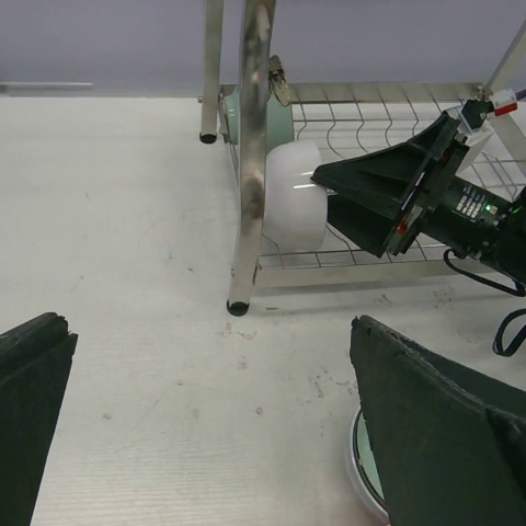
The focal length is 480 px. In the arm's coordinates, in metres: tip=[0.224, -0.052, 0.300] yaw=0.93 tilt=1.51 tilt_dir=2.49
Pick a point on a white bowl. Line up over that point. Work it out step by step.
White bowl: at (296, 197)
Spot straight below the gripper: (187, 497)
Error right in the picture ≈ 0.082 m
Error up in the picture ≈ 0.225 m
Picture right, in the arm's axes = (cos(yaw), sin(yaw)) = (cos(0.93), sin(0.93)) = (0.598, 0.802)
Picture up, in the arm's axes = (-sin(yaw), cos(yaw)) = (-0.802, 0.598)
Move = error right · picture right + error up · picture up = 0.082 · (0.598, 0.802) + 0.225 · (-0.802, 0.598) = (-0.131, 0.200) m
New position = tip + move = (0.224, -0.052) + (-0.131, 0.200) = (0.093, 0.148) m
Distance to move = √((-0.131)² + 0.200²) = 0.239 m
Lined up before moving (within 0.02 m)? 0.239 ≥ 0.02, so no
